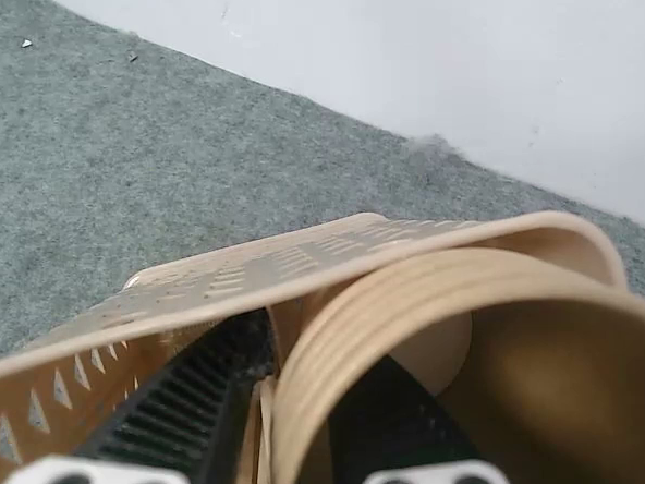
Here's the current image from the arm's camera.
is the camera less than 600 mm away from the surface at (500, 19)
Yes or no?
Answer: yes
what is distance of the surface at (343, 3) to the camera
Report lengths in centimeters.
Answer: 29.9 cm.
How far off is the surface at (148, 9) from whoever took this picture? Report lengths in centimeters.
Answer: Approximately 37.1 cm.
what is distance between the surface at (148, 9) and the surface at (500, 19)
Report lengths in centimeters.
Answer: Around 25.8 cm, point to point.
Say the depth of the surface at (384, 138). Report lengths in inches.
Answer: Approximately 13.4 in.
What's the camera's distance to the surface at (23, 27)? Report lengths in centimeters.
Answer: 41.6 cm or so.
